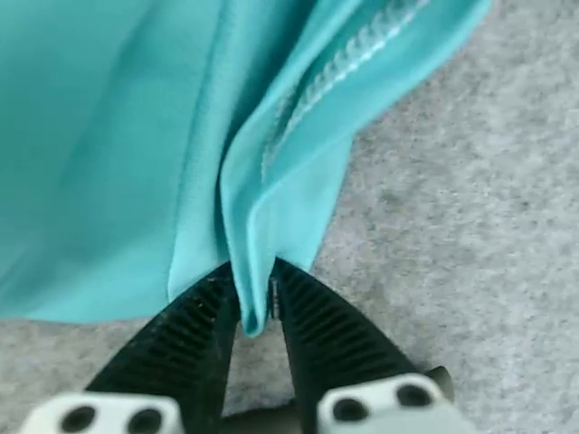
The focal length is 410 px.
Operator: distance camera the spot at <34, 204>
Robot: 0.104 m
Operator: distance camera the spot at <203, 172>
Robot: 0.107 m
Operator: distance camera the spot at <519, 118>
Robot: 0.116 m
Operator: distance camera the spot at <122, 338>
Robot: 0.125 m
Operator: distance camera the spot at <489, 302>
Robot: 0.144 m
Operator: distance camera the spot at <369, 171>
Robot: 0.116 m
